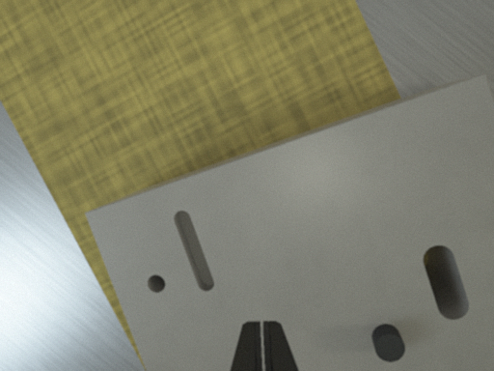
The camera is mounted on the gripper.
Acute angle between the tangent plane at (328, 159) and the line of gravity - 90°
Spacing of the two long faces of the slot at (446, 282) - 1.4 centimetres
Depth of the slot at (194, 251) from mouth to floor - 0.9 centimetres
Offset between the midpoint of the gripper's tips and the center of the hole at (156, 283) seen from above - 6.6 centimetres
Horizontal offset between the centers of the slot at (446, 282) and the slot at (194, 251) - 12.4 centimetres
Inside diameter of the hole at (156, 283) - 1.0 centimetres
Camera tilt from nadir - 11°
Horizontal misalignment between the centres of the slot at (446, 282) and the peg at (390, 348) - 4.0 centimetres
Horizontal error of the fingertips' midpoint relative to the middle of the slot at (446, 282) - 8.1 centimetres
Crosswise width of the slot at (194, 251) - 0.9 centimetres
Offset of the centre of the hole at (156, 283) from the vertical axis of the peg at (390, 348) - 11.9 centimetres
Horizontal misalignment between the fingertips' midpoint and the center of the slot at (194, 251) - 4.3 centimetres
